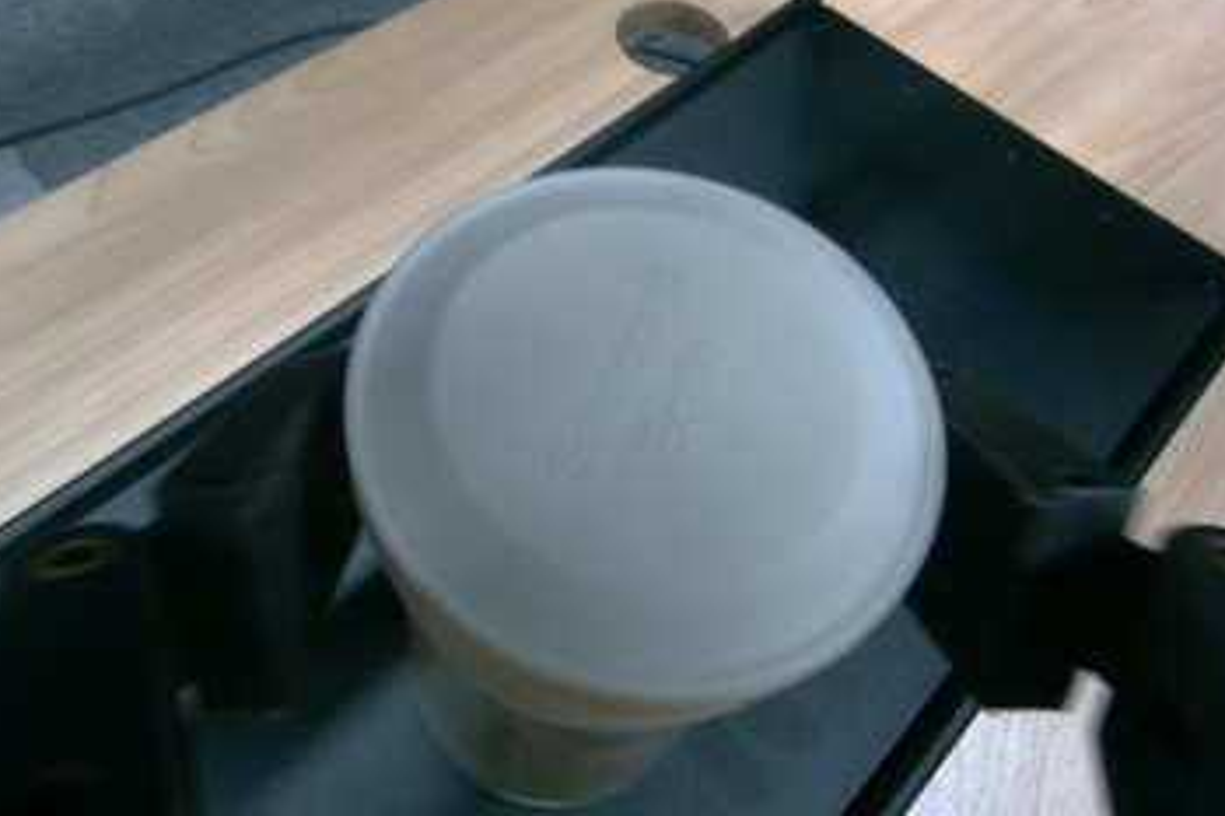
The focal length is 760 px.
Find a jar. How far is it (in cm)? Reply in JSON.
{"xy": [628, 485], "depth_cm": 7.5}
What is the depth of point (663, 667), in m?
0.07
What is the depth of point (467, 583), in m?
0.07
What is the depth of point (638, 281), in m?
0.09
